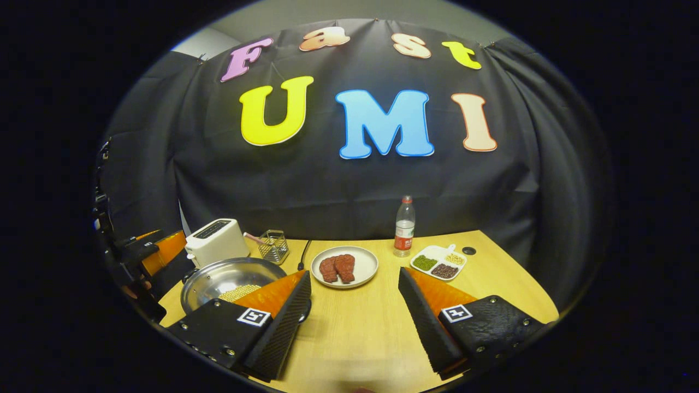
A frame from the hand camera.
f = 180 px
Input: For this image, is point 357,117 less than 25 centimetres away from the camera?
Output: No
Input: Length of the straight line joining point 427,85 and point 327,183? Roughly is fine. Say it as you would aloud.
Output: Sixty-one centimetres
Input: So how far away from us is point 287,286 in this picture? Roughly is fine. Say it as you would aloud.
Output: Eleven centimetres
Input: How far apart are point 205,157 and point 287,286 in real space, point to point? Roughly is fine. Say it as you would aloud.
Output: Eighty-one centimetres
